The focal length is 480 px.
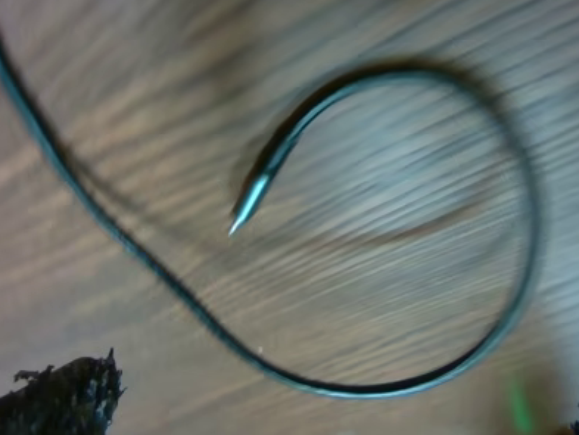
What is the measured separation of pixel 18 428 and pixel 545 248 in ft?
0.577

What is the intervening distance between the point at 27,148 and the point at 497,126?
15.4 centimetres

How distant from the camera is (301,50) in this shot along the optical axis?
0.134 meters

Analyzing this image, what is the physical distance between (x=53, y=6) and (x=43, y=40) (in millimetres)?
12

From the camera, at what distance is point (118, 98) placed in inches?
6.00

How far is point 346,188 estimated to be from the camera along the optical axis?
0.168 m

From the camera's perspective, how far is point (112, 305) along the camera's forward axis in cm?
23.6

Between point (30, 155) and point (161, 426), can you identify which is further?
point (161, 426)

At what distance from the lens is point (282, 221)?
0.184 metres

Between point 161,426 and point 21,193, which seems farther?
point 161,426

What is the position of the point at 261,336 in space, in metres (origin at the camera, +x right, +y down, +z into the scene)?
(-0.013, 0.060, 0.244)

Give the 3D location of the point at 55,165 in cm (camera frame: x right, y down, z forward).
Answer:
(-7.9, -1.8, 17.6)

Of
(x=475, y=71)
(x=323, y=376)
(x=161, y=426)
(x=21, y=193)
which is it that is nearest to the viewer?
(x=475, y=71)

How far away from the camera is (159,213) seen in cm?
18.7

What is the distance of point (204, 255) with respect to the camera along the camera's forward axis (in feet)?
0.664

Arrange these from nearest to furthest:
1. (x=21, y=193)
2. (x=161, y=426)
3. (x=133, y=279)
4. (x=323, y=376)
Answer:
(x=21, y=193) < (x=133, y=279) < (x=323, y=376) < (x=161, y=426)

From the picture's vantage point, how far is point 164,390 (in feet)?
0.972

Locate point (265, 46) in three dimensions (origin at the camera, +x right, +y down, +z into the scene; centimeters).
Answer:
(-0.6, -4.8, 13.4)

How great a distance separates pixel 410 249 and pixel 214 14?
0.112 meters

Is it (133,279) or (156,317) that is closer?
(133,279)

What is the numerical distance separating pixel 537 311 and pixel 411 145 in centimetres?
11.5

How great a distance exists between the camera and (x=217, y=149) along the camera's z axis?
0.162 m

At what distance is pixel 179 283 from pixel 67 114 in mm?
88
